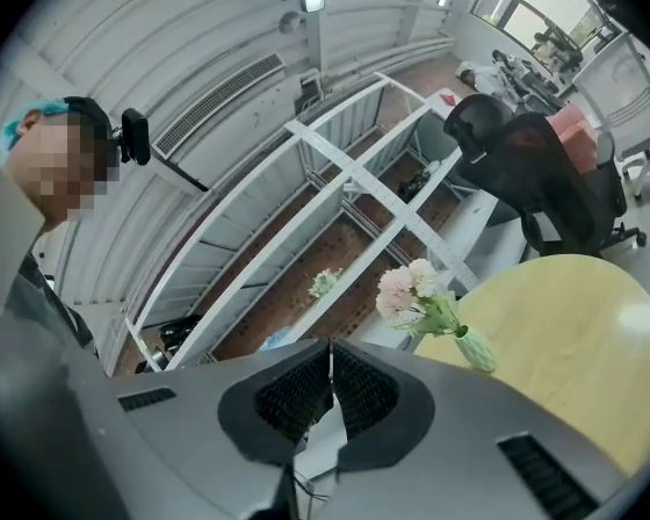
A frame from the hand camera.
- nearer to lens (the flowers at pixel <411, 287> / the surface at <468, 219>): the flowers at pixel <411, 287>
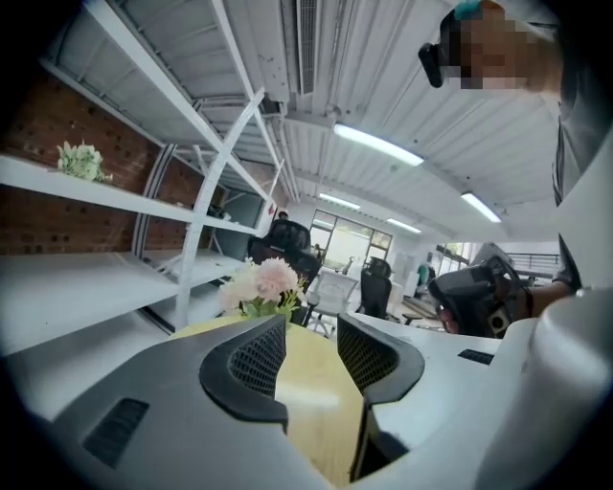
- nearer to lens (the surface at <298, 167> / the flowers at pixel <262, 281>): the flowers at pixel <262, 281>
